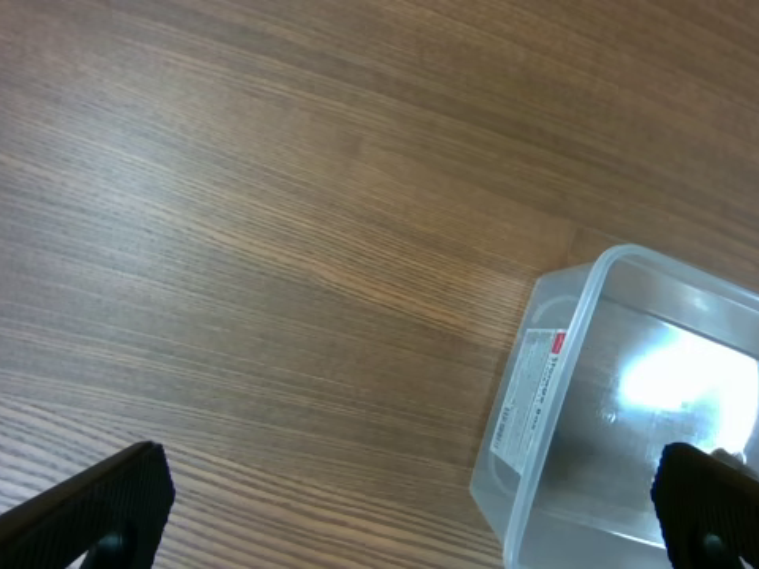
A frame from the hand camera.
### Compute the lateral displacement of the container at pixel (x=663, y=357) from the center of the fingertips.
Looks like 18 centimeters right.

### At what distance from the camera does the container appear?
The camera is 38 centimeters from the container.

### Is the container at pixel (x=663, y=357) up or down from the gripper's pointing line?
You'd move down.

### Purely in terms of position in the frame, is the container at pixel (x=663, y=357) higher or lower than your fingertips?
The container at pixel (x=663, y=357) is higher in the frame.

